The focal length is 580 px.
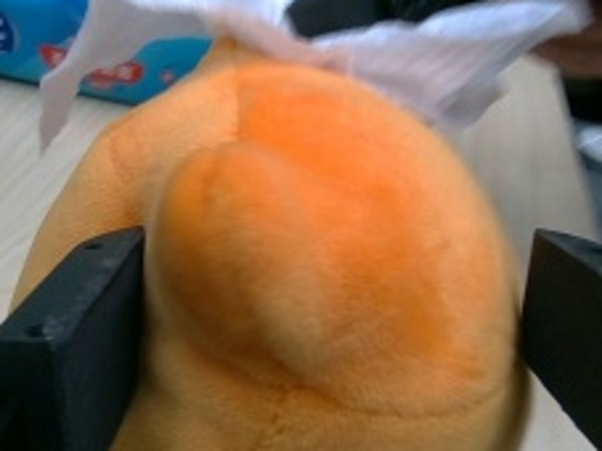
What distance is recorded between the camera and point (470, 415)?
0.259 feet

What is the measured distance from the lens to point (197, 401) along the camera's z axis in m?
0.077

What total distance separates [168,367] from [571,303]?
59 millimetres

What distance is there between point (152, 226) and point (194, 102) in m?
0.023

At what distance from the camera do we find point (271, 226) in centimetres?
7.5

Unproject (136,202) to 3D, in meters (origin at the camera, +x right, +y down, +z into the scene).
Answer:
(-0.027, -0.004, 0.092)

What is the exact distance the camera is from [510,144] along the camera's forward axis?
34.1 centimetres

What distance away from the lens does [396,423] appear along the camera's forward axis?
0.075 m

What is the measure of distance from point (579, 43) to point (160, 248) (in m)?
0.171

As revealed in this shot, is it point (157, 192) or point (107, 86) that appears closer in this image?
point (157, 192)

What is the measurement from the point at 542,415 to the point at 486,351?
14.4 centimetres

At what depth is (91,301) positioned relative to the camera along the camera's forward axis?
0.225 ft

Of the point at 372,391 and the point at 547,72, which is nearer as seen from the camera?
the point at 372,391

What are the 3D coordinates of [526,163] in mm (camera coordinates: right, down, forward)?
(127, -35, 328)

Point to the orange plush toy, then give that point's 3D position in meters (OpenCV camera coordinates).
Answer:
[308,309], at (0.001, 0.011, 0.074)

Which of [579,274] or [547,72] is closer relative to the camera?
[579,274]

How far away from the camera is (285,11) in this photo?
12.2 cm

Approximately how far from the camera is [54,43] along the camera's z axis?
12.09 inches
